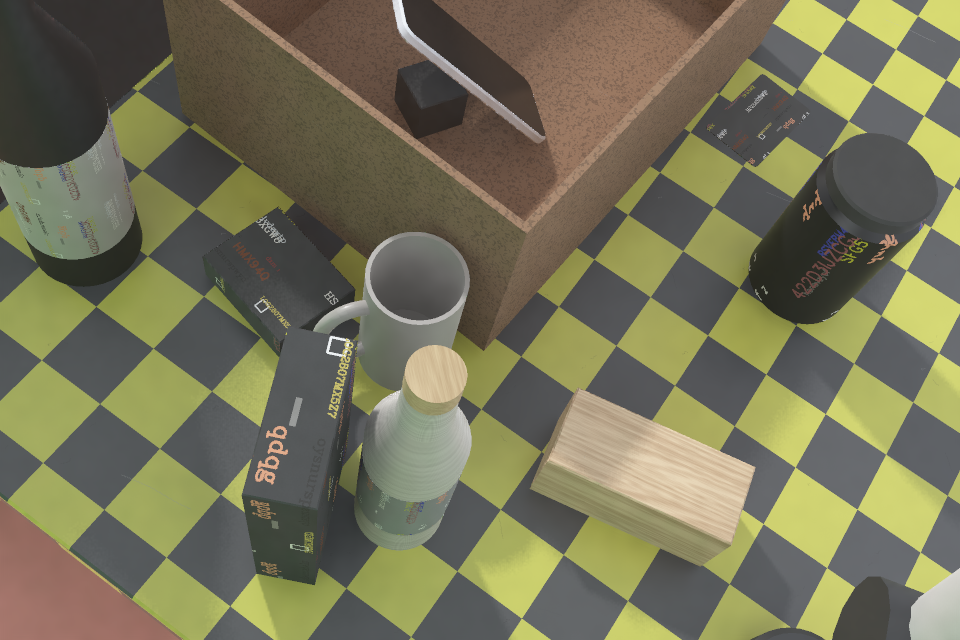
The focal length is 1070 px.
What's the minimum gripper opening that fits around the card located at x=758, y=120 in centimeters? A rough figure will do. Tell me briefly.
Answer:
Just about 5 centimeters.
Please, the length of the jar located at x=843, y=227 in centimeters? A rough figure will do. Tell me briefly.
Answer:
Approximately 16 centimeters.
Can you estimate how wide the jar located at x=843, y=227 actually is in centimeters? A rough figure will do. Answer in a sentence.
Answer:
I'd put it at 8 centimeters.
